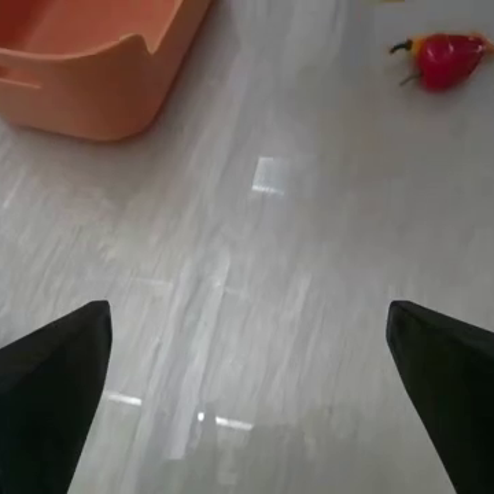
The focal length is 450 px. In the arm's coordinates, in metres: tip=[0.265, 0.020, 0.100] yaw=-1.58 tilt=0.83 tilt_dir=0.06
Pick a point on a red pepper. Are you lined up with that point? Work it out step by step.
Red pepper: at (449, 54)
Going straight down, the gripper lands at: (252, 399)
Offset right in the picture ≈ 0.119 m
Offset up in the picture ≈ 0.179 m
Picture right, in the arm's axes = (cos(yaw), sin(yaw)) = (cos(-1.58), sin(-1.58)) = (-0.009, -1.000)
Picture up, in the arm's axes = (-sin(yaw), cos(yaw)) = (1.000, -0.009)
Move = offset right × picture right + offset up × picture up = 0.119 × (-0.009, -1.000) + 0.179 × (1.000, -0.009) = (0.178, -0.121) m
Target = tip + move = (0.265, 0.020) + (0.178, -0.121) = (0.443, -0.101) m
Length of the move = √(0.178² + (-0.121)²) = 0.215 m
Lined up (within 0.02 m)? 0.215 ≥ 0.02, so no
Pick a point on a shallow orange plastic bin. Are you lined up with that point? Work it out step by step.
Shallow orange plastic bin: at (65, 62)
Going straight down, the gripper lands at: (252, 399)
Offset right in the picture ≈ -0.076 m
Offset up in the picture ≈ 0.130 m
Picture right, in the arm's axes = (cos(yaw), sin(yaw)) = (cos(-1.58), sin(-1.58)) = (-0.009, -1.000)
Picture up, in the arm's axes = (-sin(yaw), cos(yaw)) = (1.000, -0.009)
Move = offset right × picture right + offset up × picture up = -0.076 × (-0.009, -1.000) + 0.130 × (1.000, -0.009) = (0.131, 0.075) m
Target = tip + move = (0.265, 0.020) + (0.131, 0.075) = (0.396, 0.095) m
Length of the move = √(0.131² + 0.075²) = 0.151 m
Lined up (within 0.02 m)? 0.151 ≥ 0.02, so no
